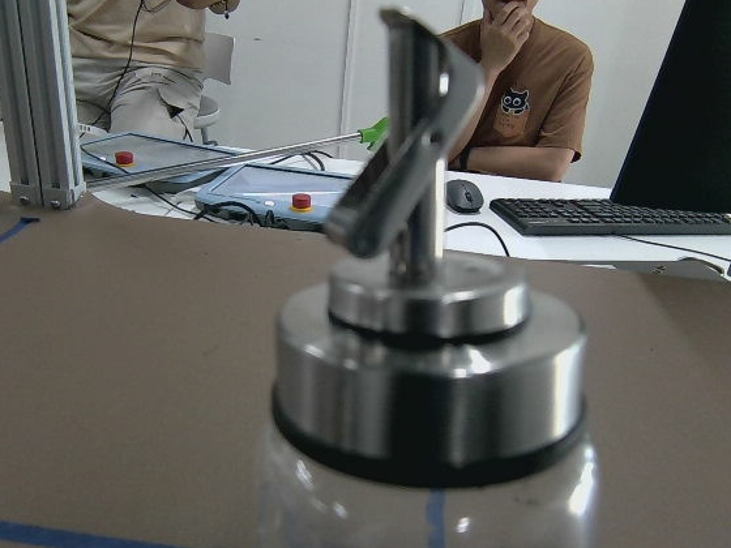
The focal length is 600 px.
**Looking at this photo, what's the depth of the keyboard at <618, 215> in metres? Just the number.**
1.056

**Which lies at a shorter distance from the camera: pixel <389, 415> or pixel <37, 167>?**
pixel <389, 415>

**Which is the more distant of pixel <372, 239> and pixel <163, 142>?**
pixel <163, 142>

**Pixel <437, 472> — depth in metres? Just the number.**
0.178

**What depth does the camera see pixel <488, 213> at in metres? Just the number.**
1.064

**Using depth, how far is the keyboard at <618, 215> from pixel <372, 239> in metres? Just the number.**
0.978

